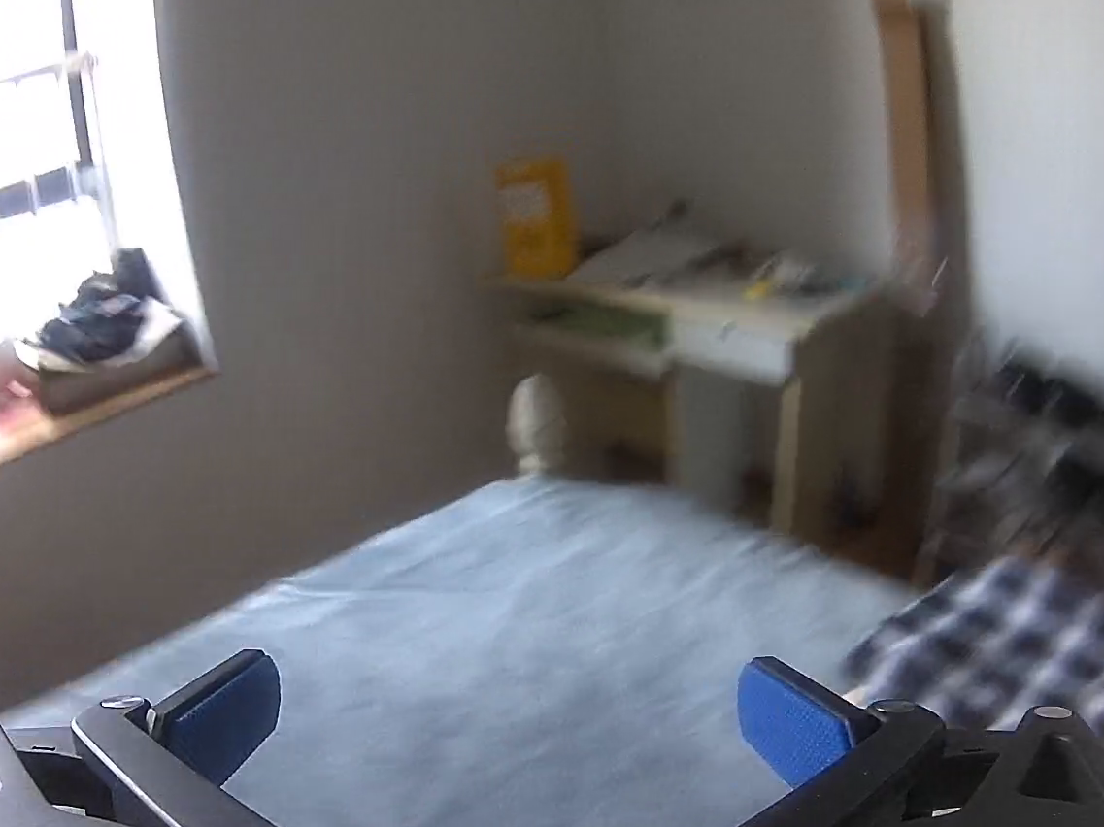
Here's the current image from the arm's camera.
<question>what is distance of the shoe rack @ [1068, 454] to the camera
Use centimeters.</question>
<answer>It's 117.2 centimeters away.</answer>
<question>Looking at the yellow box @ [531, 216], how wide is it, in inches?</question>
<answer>7.1 inches wide.</answer>
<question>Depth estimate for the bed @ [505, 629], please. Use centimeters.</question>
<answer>The depth is 83.9 centimeters.</answer>
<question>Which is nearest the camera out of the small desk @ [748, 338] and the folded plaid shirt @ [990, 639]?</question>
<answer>It looks like the folded plaid shirt is nearer.</answer>
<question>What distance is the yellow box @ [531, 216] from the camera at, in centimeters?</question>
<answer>Roughly 161.8 centimeters.</answer>
